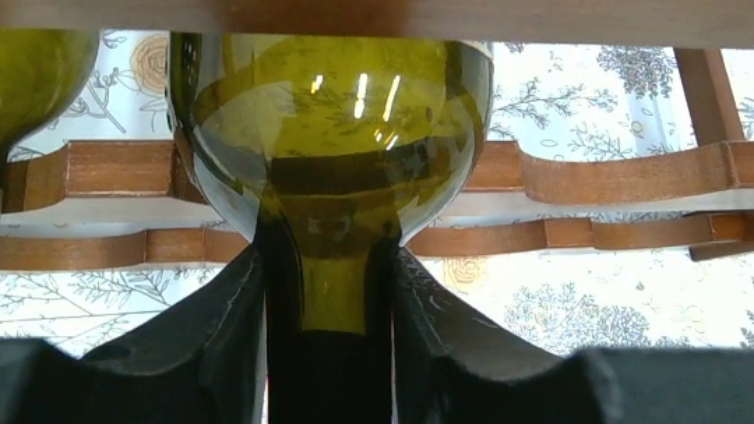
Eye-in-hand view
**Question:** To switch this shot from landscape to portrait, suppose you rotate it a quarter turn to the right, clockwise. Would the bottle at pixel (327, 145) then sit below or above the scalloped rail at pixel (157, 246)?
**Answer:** below

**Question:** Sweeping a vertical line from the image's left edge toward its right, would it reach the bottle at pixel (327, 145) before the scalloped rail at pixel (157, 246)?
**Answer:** no

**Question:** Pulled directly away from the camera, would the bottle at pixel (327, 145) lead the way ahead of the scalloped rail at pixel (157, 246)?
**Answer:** no

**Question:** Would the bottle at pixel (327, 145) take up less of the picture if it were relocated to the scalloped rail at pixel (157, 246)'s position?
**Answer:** yes

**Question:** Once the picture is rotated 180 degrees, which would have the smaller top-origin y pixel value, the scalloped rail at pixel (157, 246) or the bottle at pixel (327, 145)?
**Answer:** the scalloped rail

